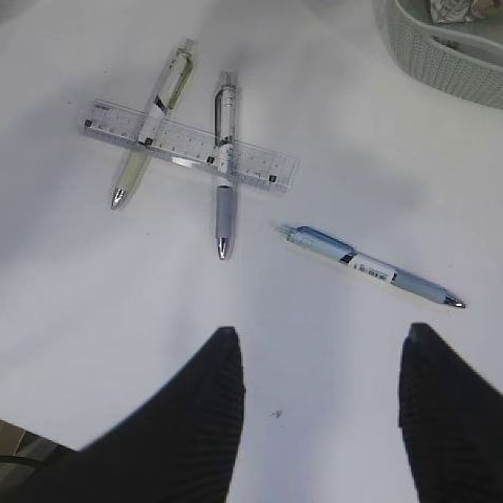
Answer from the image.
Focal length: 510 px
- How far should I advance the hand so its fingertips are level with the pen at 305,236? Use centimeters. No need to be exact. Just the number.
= 24
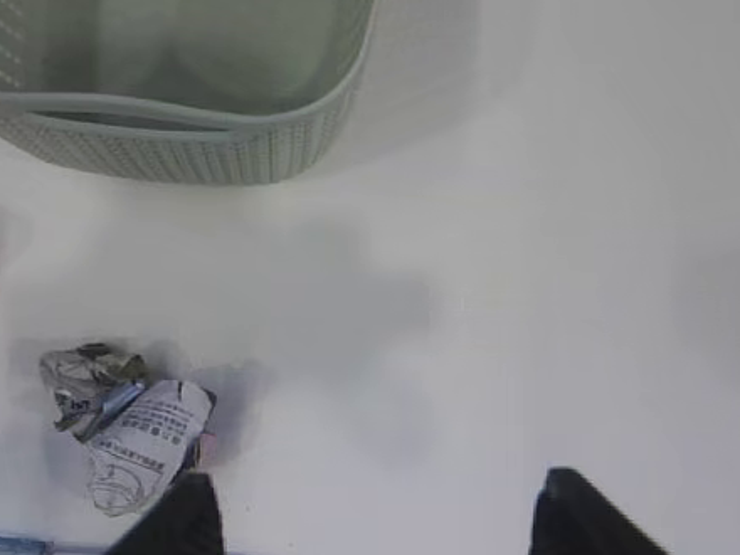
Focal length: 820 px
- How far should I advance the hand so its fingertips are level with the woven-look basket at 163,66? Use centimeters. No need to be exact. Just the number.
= 26
